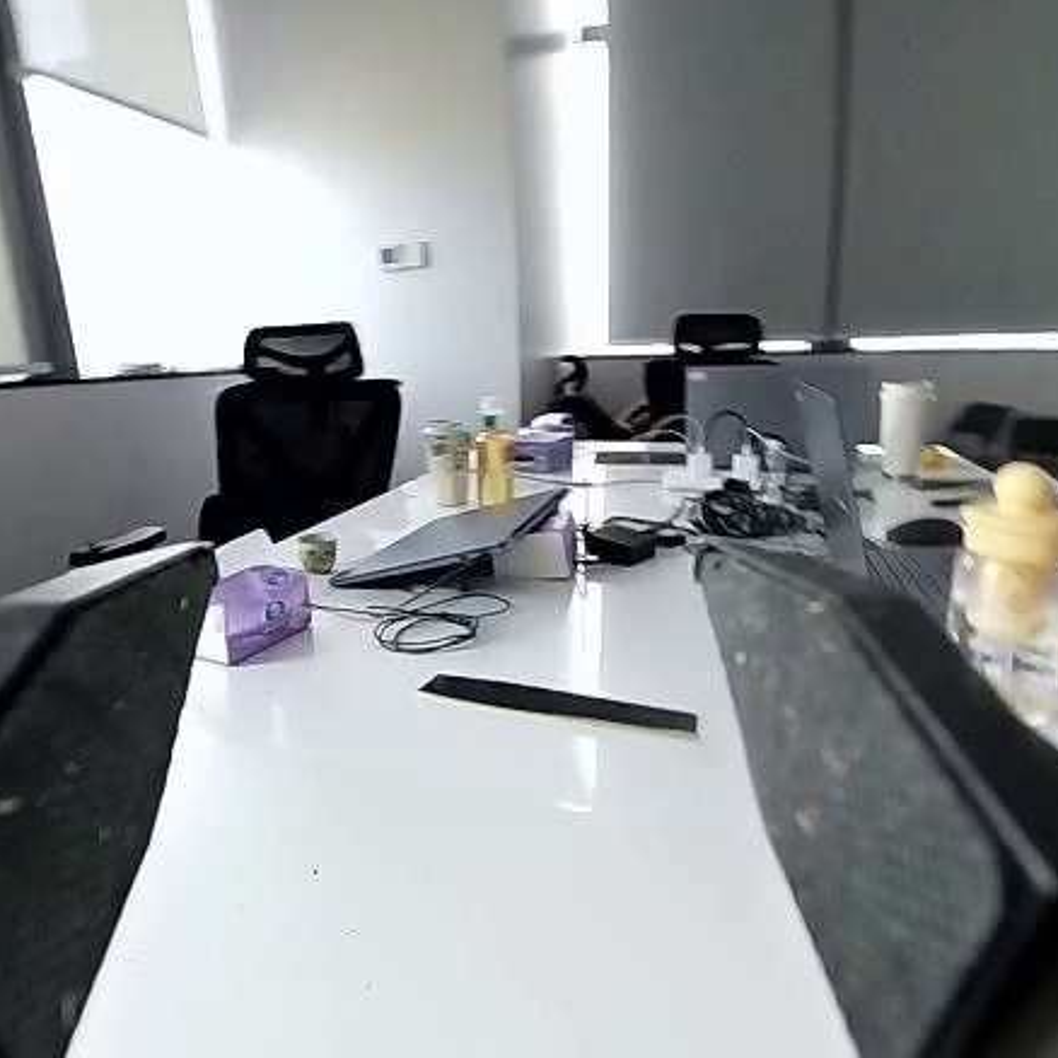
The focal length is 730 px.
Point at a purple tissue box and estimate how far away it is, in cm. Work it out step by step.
Location: (262, 605)
Edges: (232, 575), (268, 646)
Span in the image = √((268 − 232)² + (646 − 575)²) = 80 px
True span ≈ 7.6 cm
Depth = focal length × true span ÷ span in the image = 730 × 7.6 ÷ 80 = 69.3 cm
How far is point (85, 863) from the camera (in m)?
0.072
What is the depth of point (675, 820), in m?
0.445
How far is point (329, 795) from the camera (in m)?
0.474
